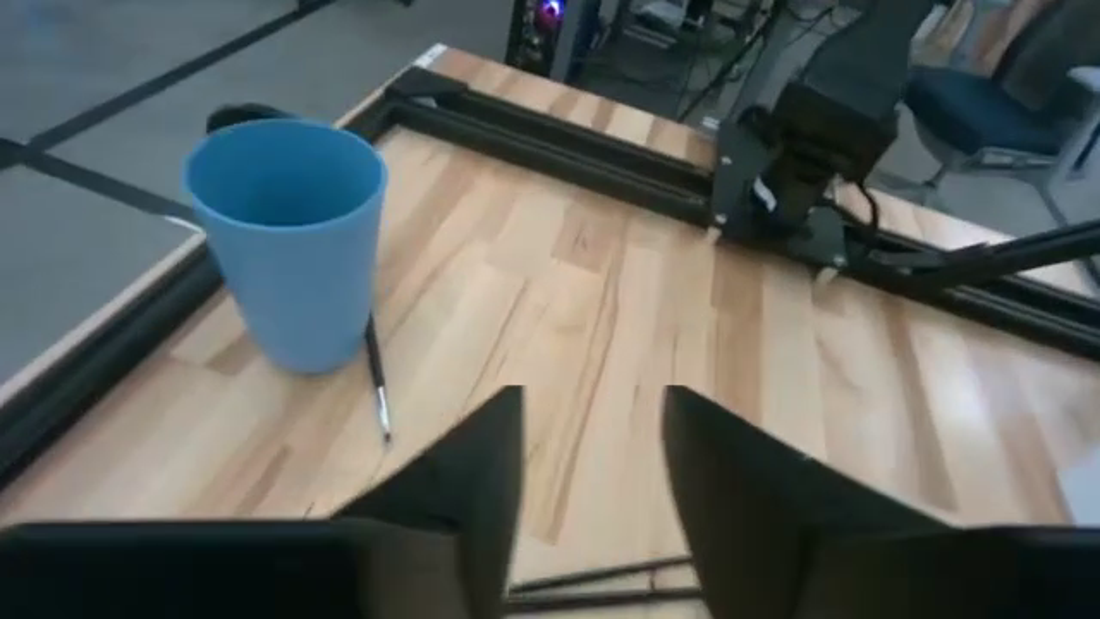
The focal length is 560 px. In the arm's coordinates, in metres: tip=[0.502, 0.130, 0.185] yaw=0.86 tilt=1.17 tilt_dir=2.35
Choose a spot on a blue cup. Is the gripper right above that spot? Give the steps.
Blue cup: pixel (284, 174)
Where the gripper would land: below the picture
Gap right in the picture ≈ -0.139 m
Gap up in the picture ≈ 0.195 m
Picture right, in the arm's axes = (cos(yaw), sin(yaw)) = (cos(0.86), sin(0.86)) = (0.652, 0.758)
Picture up, in the arm's axes = (-sin(yaw), cos(yaw)) = (-0.758, 0.652)
Move = gap right × picture right + gap up × picture up = -0.139 × (0.652, 0.758) + 0.195 × (-0.758, 0.652) = (-0.238, 0.022) m
Goal = tip + move = (0.502, 0.130) + (-0.238, 0.022) = (0.264, 0.152) m
Length of the move = √((-0.238)² + 0.022²) = 0.239 m
Lined up (within 0.02 m)? 0.239 ≥ 0.02, so no
